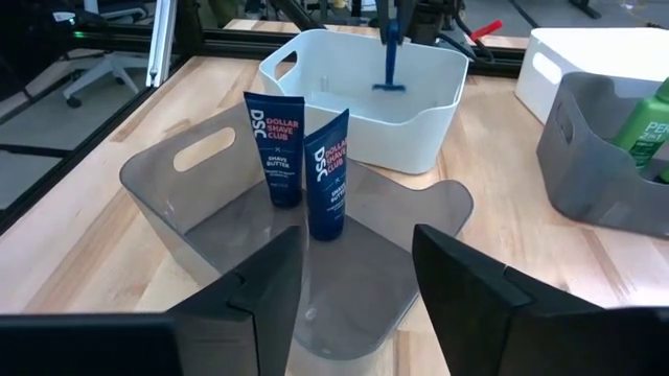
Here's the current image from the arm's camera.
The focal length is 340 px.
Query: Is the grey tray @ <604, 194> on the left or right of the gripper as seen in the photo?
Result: right
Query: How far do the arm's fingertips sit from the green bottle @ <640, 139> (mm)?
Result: approx. 338 mm
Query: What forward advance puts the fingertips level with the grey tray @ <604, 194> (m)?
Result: approx. 0.16 m
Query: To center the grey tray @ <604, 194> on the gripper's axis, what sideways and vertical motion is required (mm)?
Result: right 209 mm, down 47 mm
